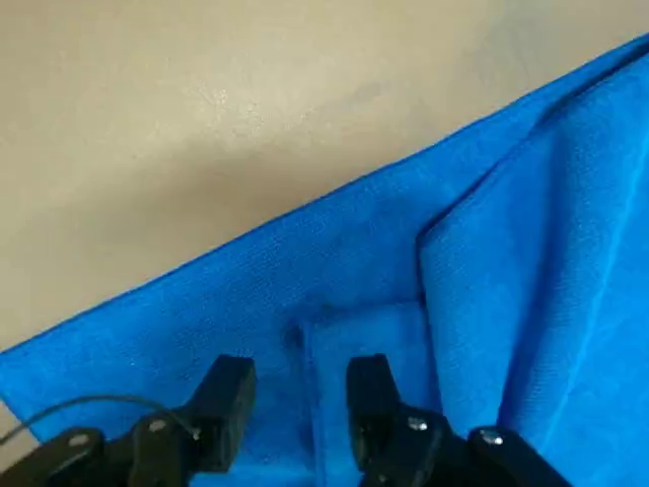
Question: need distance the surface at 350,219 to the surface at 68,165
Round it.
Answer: My estimate is 0.12m.

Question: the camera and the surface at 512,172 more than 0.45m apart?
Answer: no

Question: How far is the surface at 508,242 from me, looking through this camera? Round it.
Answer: It's 0.20m away.

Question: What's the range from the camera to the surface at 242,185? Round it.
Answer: Roughly 0.18m.

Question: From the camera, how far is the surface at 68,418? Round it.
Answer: It's about 0.18m away.

